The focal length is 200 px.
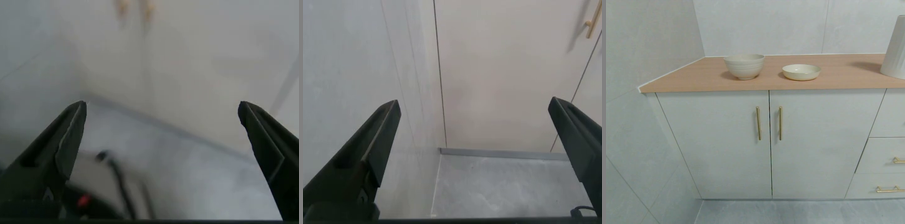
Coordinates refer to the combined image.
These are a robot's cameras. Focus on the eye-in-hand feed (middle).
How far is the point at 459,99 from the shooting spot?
69.2 centimetres

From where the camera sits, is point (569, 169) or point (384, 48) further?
point (569, 169)

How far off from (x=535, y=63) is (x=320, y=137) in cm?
56.0

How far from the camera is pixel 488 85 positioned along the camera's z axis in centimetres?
64.8

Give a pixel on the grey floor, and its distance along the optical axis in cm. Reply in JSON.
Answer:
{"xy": [511, 190], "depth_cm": 78.5}

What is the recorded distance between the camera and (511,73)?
614mm

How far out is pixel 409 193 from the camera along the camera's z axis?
481mm

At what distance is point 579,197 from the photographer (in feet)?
2.464

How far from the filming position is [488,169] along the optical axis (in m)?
0.854

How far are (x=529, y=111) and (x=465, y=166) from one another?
1.189ft

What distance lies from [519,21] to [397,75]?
34.1cm

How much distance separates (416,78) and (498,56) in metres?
0.247

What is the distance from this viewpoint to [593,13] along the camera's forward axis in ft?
1.602

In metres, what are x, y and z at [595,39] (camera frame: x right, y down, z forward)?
(0.384, -0.195, 0.527)

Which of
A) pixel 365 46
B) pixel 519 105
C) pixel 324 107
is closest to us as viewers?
pixel 324 107

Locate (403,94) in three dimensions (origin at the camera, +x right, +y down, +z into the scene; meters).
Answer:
(-0.103, -0.037, 0.430)

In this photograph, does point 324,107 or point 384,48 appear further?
point 384,48

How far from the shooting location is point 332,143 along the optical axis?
0.225 metres
